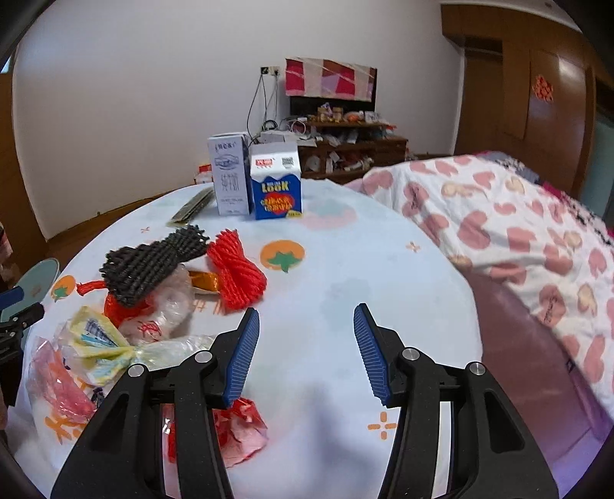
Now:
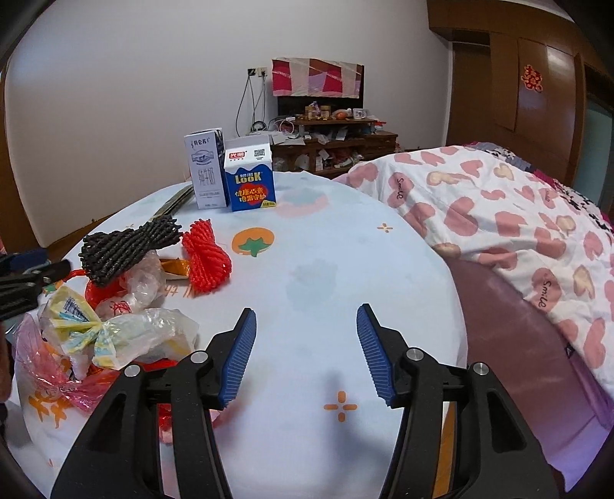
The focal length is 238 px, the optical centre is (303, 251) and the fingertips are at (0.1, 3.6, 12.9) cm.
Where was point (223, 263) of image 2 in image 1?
[258, 281]
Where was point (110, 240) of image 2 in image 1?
[137, 256]
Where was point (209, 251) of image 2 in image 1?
[242, 267]
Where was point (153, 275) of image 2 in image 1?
[183, 292]
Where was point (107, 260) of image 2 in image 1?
[134, 279]
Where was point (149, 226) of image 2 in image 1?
[176, 238]
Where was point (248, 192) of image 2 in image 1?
[274, 201]
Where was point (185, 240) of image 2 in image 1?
[211, 251]
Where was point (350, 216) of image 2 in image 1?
[377, 231]
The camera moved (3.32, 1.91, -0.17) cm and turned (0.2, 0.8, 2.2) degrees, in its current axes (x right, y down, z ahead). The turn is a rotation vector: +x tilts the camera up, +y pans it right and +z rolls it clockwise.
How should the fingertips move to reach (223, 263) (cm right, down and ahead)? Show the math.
Same point in image 1: (258, 281)
Lens distortion: too large to triangulate
Depth by eye ≈ 22.5 cm
Right of the camera ≈ -7.9 cm
Down from the camera ≈ 1.2 cm
From the fingertips = (right, down, depth) − fingertips = (-7.9, 1.2, 22.5) − (0.1, 3.6, 12.9) = (-8.0, -2.4, 9.6) cm
Would closing now pinch that exact spot? no
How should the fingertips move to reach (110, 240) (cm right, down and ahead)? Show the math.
Same point in image 1: (137, 256)
Lens distortion: too large to triangulate
Depth by eye ≈ 15.7 cm
Right of the camera ≈ -16.9 cm
Down from the camera ≈ -1.0 cm
From the fingertips = (right, down, depth) − fingertips = (-16.9, -1.0, 15.7) − (0.1, 3.6, 12.9) = (-17.0, -4.6, 2.8) cm
Would closing now pinch that exact spot? no
